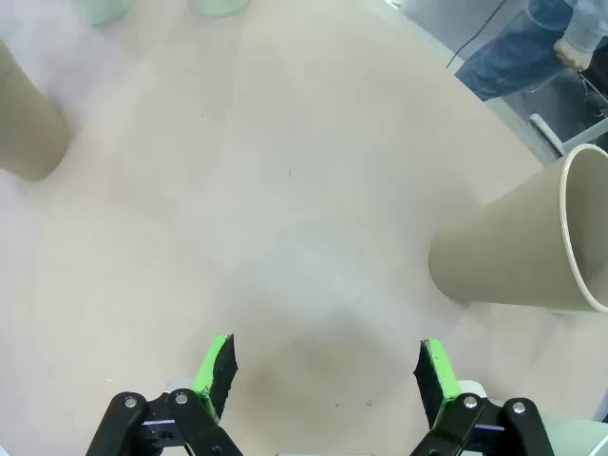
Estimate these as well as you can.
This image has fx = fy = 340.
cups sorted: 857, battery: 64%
1. what is distance of the tan cup seen at (513, 247) to the camera
156 millimetres
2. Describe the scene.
A black gripper reaches over a pale tabletop with several cup-like items around its edges. Part of a person in blue clothing can be seen beyond the table at the top right.
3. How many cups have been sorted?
857 cups
4. Tell me whether the spot at (470, 25) is closer to the camera than the spot at (292, 286).
No
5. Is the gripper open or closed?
The gripper is open, with a wide gap between its two fingers.
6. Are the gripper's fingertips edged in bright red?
No, bright green.
